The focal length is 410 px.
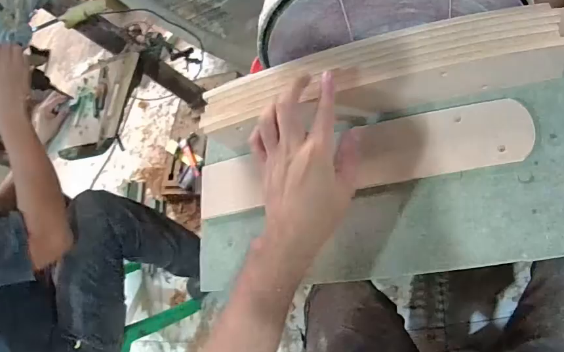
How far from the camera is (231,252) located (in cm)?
45.2

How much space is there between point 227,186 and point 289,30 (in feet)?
0.629

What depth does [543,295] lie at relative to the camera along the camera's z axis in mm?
408

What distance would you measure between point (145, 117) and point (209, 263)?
4.211 feet

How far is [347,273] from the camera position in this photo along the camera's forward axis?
388 millimetres

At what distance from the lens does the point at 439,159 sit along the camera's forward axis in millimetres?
367

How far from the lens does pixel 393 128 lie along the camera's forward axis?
0.396m

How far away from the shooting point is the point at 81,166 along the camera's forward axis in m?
1.705

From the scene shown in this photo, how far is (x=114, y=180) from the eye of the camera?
1621mm

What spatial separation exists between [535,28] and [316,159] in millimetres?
238

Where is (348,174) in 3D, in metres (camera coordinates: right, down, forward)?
(0.058, -0.002, 0.349)

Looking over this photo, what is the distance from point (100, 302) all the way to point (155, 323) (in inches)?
12.38

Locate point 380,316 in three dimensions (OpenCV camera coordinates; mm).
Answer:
(144, 209, 563)

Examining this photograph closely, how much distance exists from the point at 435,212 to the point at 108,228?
23.88 inches

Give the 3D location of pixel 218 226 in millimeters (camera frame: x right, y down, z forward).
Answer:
(-74, 57, 466)

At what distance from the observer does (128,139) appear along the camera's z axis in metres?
1.610

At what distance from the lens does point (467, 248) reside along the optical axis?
337 millimetres
